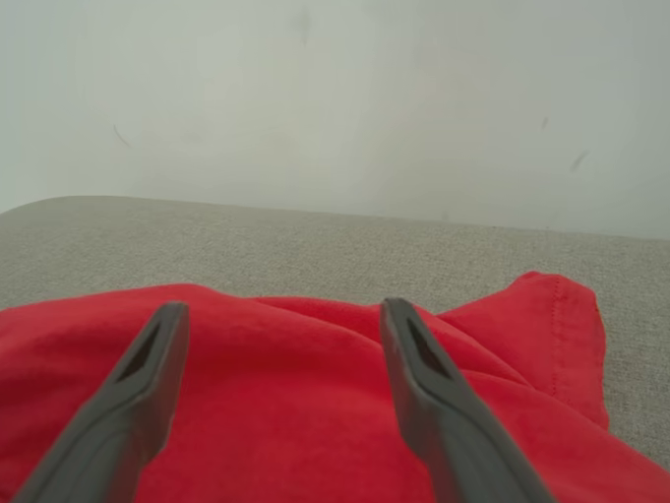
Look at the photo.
**The spot at (430,167) and the spot at (88,89): which is further from the camera? Answer in JSON.**
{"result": "spot at (88,89)"}

**Estimate the distance that separates the spot at (343,347) and the spot at (369,21). [metres] Answer in JSON.**
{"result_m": 0.38}

**Tell me the depth offset from the spot at (446,451) to the spot at (369,21). [metres] Answer in JSON.**
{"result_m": 0.37}

**Where along the depth axis is the spot at (81,274), counting from the camera? [metres] Answer in JSON.**
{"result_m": 0.33}

**Is it the spot at (343,347) or the spot at (145,439) that's closer to the camera? Answer in JSON.**
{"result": "spot at (145,439)"}

**I'm wondering how far the spot at (446,451) is from the spot at (81,274). [metres] Answer in JSON.**
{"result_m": 0.32}

**Now find how far the spot at (145,439) is from the spot at (430,167). [metres] Answer in JSON.**
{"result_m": 0.44}

